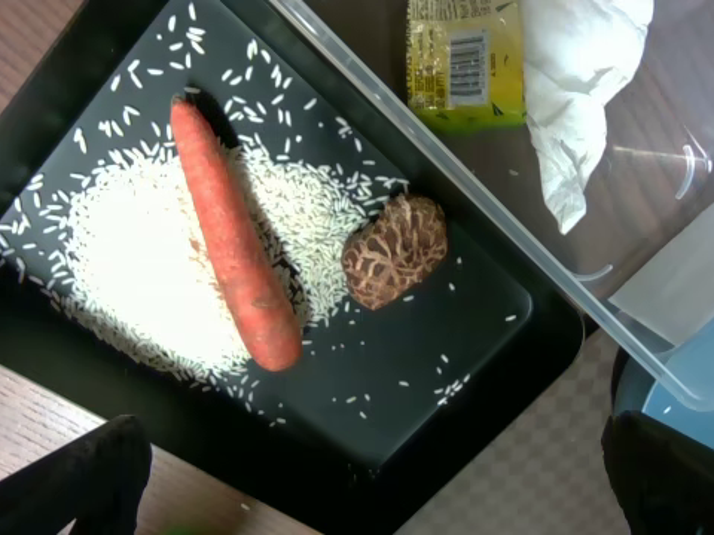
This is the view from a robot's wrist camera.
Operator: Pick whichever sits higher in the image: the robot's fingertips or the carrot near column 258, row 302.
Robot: the carrot near column 258, row 302
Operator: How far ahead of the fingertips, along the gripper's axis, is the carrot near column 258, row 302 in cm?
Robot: ~12.7cm
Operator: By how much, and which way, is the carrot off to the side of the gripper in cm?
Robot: left 5.6cm
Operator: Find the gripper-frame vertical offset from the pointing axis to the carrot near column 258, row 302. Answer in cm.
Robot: down 4.3cm
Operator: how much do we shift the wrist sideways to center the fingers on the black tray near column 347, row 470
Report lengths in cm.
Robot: left 1.9cm
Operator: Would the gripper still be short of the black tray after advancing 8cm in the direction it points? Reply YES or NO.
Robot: YES
